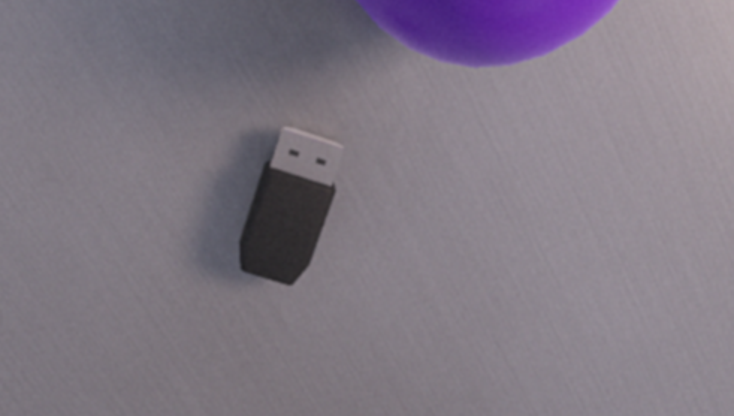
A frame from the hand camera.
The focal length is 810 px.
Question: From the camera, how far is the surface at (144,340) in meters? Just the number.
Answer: 0.195

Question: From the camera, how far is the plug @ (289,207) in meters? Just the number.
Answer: 0.177

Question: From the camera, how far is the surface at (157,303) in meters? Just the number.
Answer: 0.192

